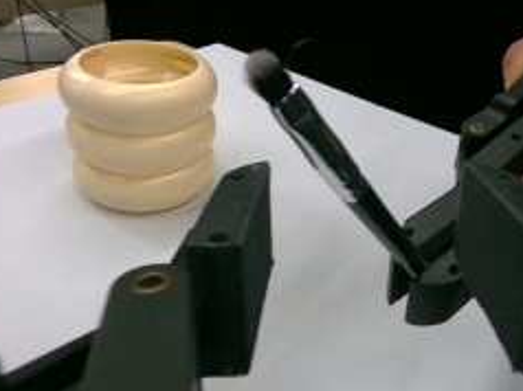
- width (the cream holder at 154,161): 0.095m.
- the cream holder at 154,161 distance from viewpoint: 0.317m.
